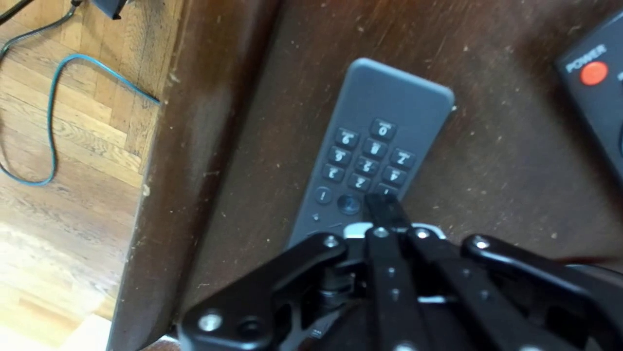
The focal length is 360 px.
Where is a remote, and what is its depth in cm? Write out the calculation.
Location: (392, 110)
Edge pixels: (319, 149), (410, 182)
Apparent size = √((410 - 319)² + (182 - 149)²) = 97 px
Real size ≈ 4.4 cm
Distance = focal length · real size / apparent size = 360 · 4.4 / 97 = 16.3 cm
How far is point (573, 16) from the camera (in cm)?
14.9
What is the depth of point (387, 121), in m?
0.152
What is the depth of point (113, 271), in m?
1.234
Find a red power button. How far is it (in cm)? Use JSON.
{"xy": [594, 73], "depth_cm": 13.4}
